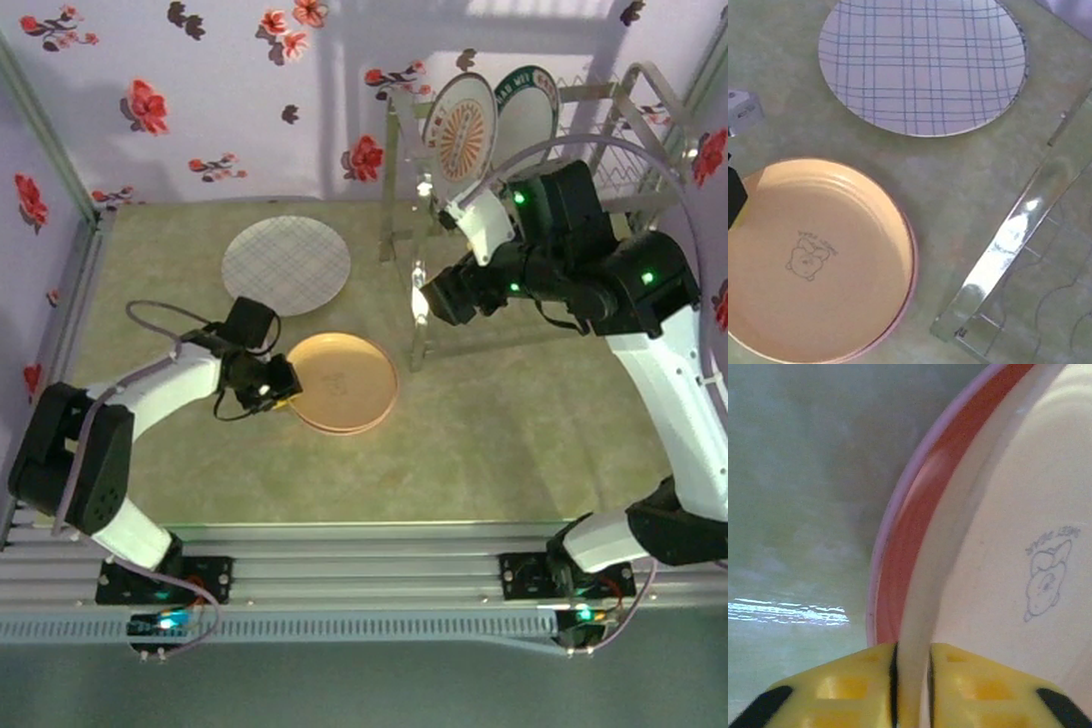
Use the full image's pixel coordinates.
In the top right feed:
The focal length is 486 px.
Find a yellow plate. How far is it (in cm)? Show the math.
Location: (809, 260)
Endpoints: (745, 346), (873, 181)
Span in the image = sqrt((873 - 745)^2 + (346 - 181)^2) = 209 px
Actual span: about 19.9 cm
Distance = focal length * actual span / span in the image = 486 * 19.9 / 209 = 46.3 cm
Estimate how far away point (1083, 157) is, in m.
0.233
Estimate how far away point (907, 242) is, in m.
0.487
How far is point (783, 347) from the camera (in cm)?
44.9
